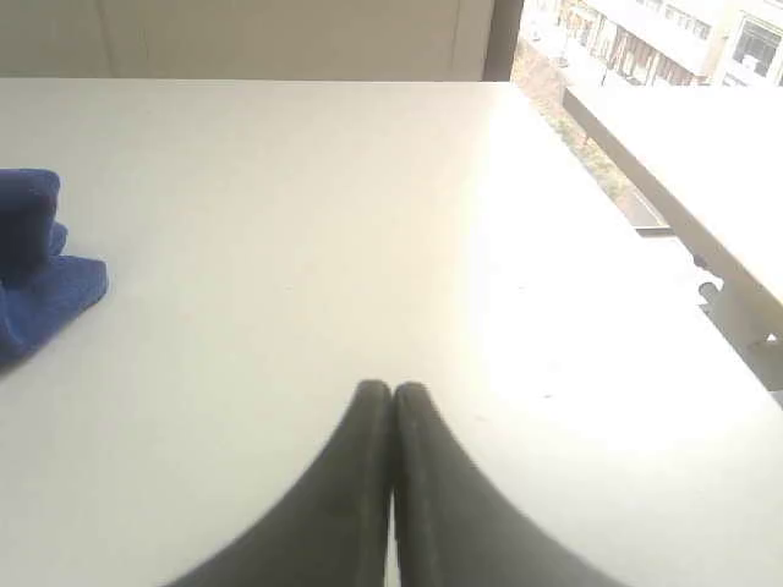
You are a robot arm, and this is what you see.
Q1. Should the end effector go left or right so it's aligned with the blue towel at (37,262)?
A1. left

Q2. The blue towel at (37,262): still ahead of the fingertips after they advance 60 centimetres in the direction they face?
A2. no

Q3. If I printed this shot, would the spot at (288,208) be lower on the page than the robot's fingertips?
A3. no

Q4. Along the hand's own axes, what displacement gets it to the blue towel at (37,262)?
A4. 19.6 centimetres left, then 4.5 centimetres down, then 22.4 centimetres forward

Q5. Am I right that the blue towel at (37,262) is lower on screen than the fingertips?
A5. no

